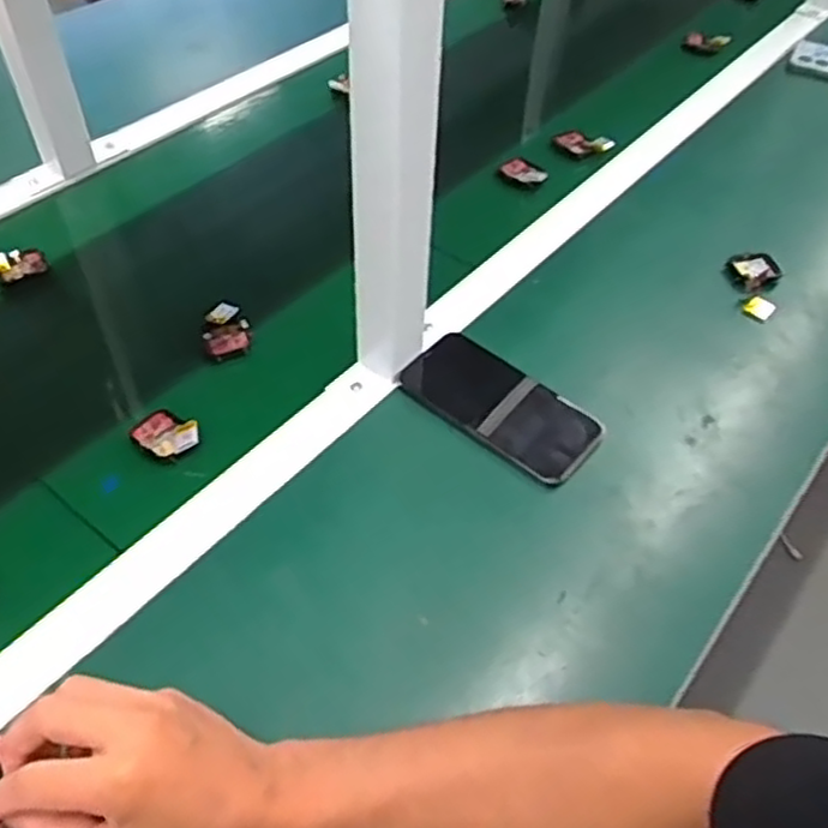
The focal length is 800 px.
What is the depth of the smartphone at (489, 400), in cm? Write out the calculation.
Edges: (420, 354), (585, 461)
Actual span across the line of sight ≈ 15.7 cm
Apparent span = √((585 - 420)² + (461 - 354)²) = 197 px
Depth = focal length · actual span / apparent span = 800 · 15.7 / 197 = 63.8 cm
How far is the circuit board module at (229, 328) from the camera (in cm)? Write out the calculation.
Edges: (223, 301), (223, 360)
Actual span across the line of sight ≈ 5.1 cm
Apparent span = 360 - 301 = 59 px
Depth = focal length · actual span / apparent span = 800 · 5.1 / 59 = 69.2 cm
